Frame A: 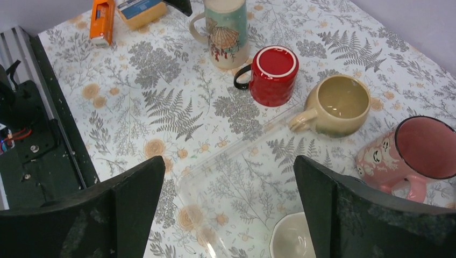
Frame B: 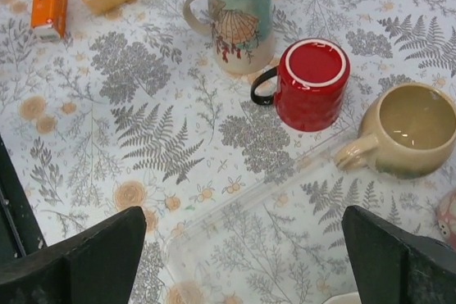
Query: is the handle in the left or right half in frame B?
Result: right
